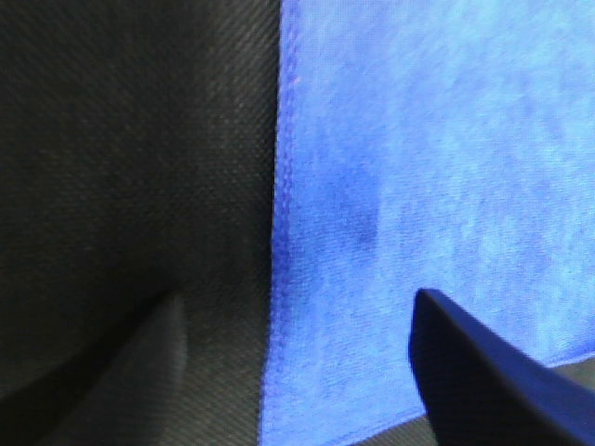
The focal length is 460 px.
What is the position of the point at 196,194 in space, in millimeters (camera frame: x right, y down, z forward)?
(-25, -2, 114)

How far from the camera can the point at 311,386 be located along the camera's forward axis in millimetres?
146

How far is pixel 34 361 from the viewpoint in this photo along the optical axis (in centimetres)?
10.4

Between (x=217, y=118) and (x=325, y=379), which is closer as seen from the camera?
(x=217, y=118)

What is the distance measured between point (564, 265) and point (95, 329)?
0.615 ft

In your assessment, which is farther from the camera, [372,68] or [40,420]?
[372,68]

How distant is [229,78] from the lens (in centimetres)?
11.2

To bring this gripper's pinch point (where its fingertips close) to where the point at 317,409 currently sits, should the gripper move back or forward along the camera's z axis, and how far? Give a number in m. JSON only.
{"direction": "forward", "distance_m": 0.028}

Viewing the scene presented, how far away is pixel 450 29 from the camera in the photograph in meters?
0.141

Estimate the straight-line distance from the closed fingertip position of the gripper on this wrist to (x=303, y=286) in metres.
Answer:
0.016

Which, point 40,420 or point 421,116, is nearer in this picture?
point 40,420

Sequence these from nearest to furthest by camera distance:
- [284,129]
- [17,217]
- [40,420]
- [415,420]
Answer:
[40,420], [17,217], [284,129], [415,420]

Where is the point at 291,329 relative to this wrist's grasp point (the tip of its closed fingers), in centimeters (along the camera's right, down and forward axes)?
(-0.1, 0.6, 1.5)

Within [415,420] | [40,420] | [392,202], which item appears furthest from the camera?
[415,420]

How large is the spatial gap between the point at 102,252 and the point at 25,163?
0.98 inches

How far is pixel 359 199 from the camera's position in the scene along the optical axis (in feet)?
0.455

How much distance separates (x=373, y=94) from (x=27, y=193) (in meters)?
0.091

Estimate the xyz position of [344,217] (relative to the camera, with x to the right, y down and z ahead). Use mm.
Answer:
(15, 5, 137)

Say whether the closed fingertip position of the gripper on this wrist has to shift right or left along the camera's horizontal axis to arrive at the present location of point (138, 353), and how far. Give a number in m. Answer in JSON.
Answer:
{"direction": "left", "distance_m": 0.030}

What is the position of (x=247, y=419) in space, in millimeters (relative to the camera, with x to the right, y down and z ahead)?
(-14, 64, 137)

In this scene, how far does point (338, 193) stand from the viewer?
0.134m

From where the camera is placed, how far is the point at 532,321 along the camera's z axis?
0.650ft

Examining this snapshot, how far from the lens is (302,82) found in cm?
12.1

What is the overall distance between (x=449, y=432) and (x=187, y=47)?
102 millimetres

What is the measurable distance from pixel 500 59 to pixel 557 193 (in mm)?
66

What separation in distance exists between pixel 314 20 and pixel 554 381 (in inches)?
3.75

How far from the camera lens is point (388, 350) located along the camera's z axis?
0.159m
